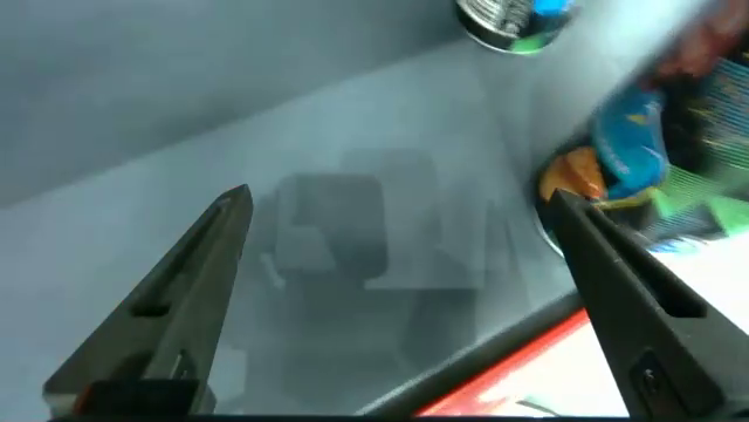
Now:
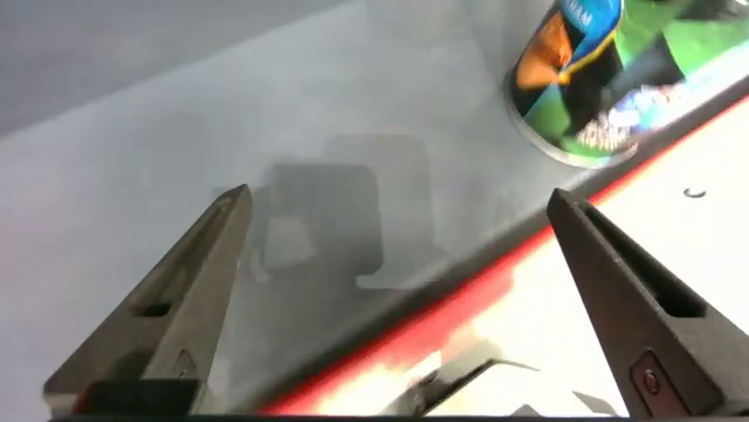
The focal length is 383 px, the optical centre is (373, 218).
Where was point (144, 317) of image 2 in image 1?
on the gripper
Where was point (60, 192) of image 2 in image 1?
[102, 251]
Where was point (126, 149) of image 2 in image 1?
[169, 209]
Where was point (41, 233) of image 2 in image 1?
[81, 294]
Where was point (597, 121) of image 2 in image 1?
moved
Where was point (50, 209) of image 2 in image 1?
[92, 268]
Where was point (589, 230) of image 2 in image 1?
on the gripper
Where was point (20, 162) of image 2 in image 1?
[66, 218]
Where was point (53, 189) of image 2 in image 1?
[95, 247]
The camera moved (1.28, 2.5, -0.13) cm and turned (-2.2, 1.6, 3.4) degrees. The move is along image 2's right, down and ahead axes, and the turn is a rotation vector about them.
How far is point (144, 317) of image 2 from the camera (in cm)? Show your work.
Match in image 1: it moves with the camera, so can't triangulate
Depth: about 7.7 cm
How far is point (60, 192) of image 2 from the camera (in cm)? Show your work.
Match in image 1: (102, 251)
Lens distortion: small
With the camera's turn undone = (102, 251) rotated by (2.2, -1.6, -3.4) degrees = (89, 253)
Parallax in y = 253 - 192 = 61 px
Pixels from centre = 253 - 218 = 35 px
Depth = (focal length * move down - pixels from centre * move ahead) / parallax = (383 * 2.5 - 35 * (-0.13)) / 61 = (957.5 - (-4.55)) / 61 = 962.05 / 61 = 15.8 cm
